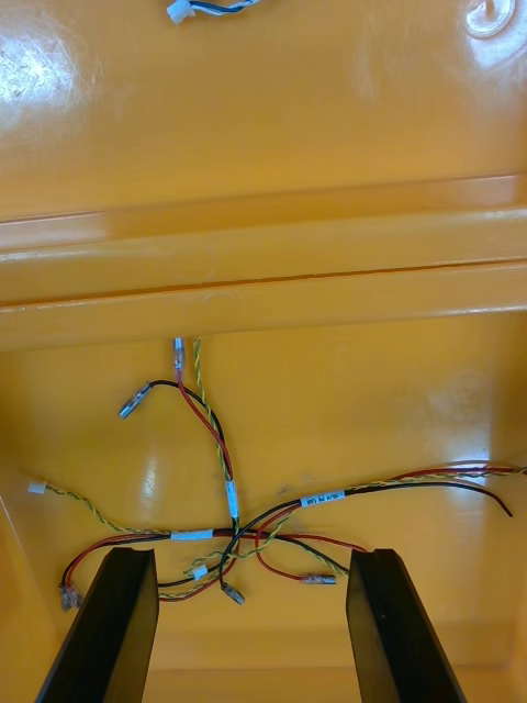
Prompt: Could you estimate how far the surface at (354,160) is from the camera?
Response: 169 mm

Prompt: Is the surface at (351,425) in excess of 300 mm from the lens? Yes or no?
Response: no

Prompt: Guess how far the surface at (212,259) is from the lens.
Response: 122 mm

